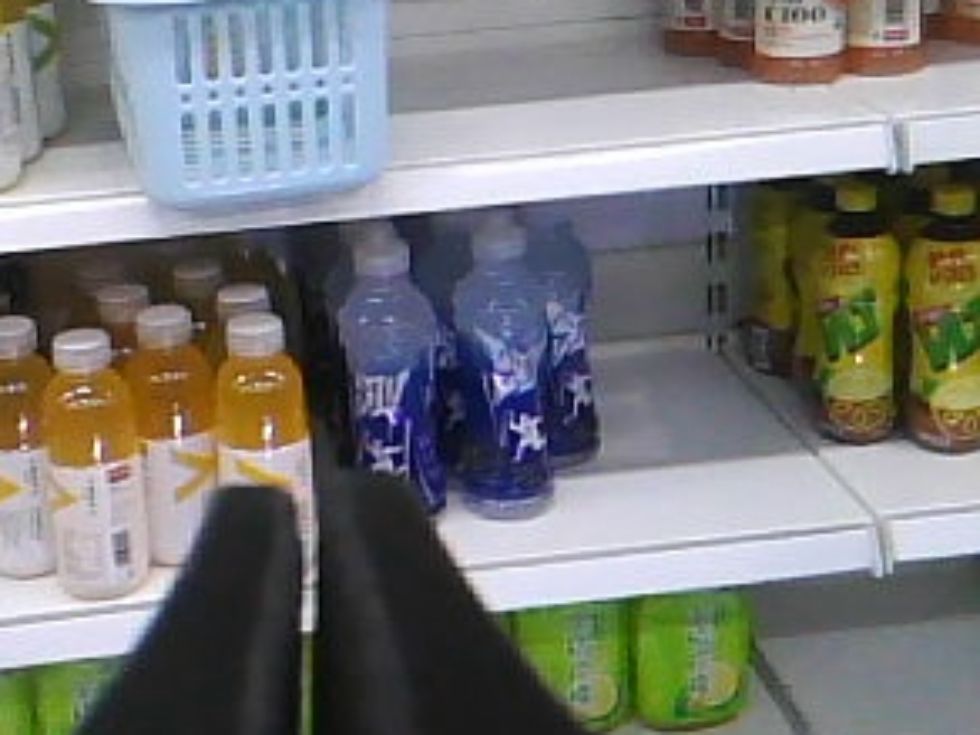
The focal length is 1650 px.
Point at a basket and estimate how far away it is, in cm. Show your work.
Location: (246, 11)
Opposite edges: (109, 35), (386, 8)
Size in pixels = √((386 − 109)² + (35 − 8)²) = 278 px
Real size ≈ 16.6 cm
Distance from the camera = focal length × real size / size in pixels = 1650 × 16.6 / 278 = 98.5 cm
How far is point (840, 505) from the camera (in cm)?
120.9
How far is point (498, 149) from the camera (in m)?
1.109
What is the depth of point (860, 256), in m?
1.252
